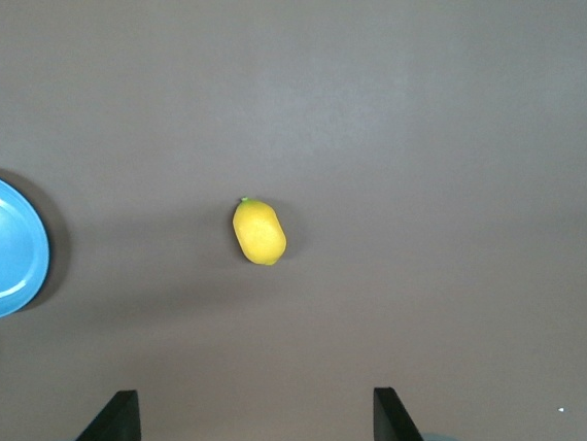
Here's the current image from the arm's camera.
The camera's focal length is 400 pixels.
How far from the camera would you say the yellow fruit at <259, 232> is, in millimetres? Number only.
489

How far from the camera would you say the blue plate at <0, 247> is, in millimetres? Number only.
519

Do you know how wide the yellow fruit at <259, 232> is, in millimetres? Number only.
55

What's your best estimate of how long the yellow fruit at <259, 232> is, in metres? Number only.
0.093

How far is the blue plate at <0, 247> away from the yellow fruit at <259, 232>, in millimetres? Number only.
344

